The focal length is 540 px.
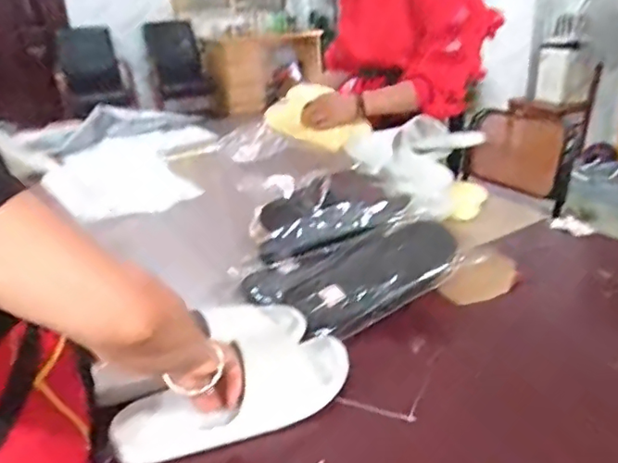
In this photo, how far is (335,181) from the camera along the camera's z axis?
0.946 m

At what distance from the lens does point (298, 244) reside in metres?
0.899

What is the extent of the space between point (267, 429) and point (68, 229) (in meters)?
0.370

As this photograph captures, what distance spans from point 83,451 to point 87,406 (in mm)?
87

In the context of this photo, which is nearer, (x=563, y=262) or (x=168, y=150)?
(x=563, y=262)

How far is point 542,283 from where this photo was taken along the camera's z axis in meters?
0.911

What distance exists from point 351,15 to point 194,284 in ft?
3.316

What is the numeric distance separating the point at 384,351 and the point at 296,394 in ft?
0.475

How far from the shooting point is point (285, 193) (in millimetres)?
1036

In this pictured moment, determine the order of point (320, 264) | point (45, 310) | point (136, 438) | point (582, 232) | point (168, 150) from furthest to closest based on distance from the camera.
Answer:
point (168, 150) → point (582, 232) → point (320, 264) → point (136, 438) → point (45, 310)

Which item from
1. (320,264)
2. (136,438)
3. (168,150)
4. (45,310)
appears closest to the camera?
(45,310)

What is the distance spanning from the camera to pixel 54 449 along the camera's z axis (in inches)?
20.94

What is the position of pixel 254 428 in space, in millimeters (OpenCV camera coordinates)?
(-63, 227, 627)

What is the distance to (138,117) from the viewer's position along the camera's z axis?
9.111ft

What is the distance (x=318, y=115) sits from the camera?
1388 mm

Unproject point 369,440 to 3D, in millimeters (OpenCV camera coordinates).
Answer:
(69, 240, 616)

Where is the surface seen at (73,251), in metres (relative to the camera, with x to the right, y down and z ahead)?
(-0.154, 0.013, 0.364)

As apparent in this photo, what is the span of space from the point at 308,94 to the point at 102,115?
1.604 metres

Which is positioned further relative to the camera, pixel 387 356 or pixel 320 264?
pixel 320 264

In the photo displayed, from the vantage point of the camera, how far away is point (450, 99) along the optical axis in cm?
141.4

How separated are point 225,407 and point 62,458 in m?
0.173

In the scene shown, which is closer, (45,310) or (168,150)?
(45,310)

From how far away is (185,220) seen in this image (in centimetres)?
106.9
